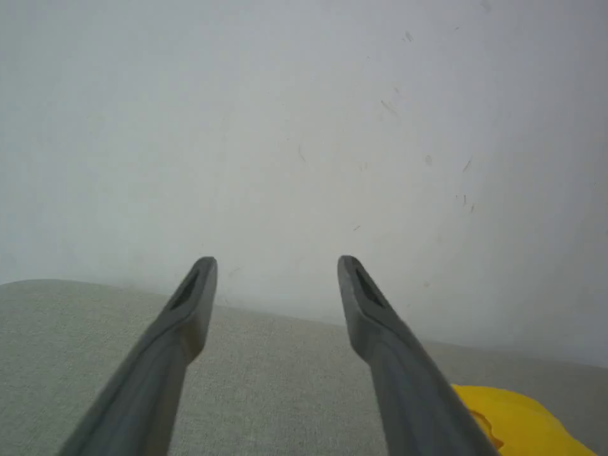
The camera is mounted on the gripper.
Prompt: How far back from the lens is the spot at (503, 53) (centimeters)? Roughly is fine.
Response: 46 cm

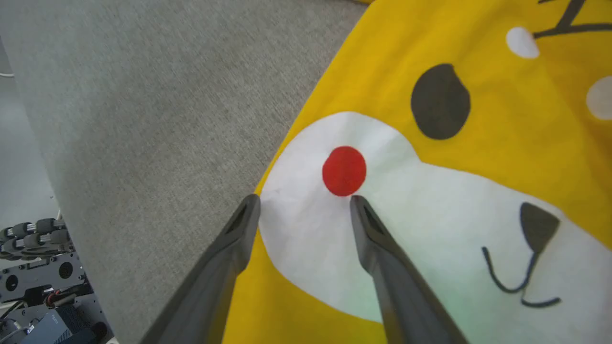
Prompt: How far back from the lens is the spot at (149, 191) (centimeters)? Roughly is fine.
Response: 14 cm

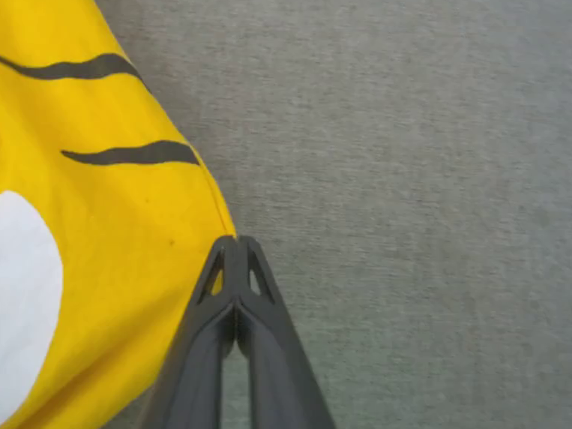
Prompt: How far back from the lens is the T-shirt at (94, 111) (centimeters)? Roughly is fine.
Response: 14 cm

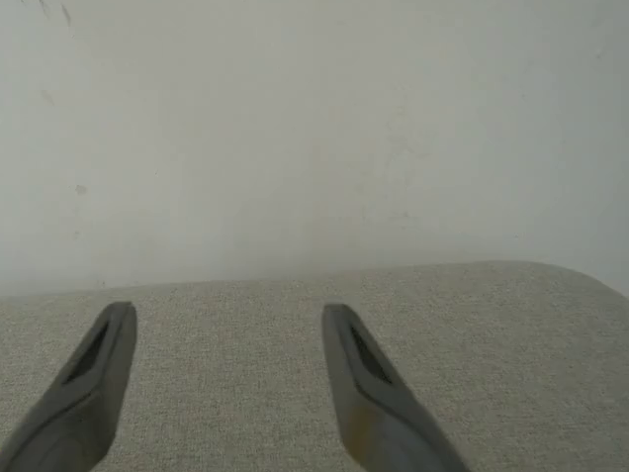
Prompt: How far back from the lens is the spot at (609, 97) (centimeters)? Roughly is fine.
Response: 47 cm

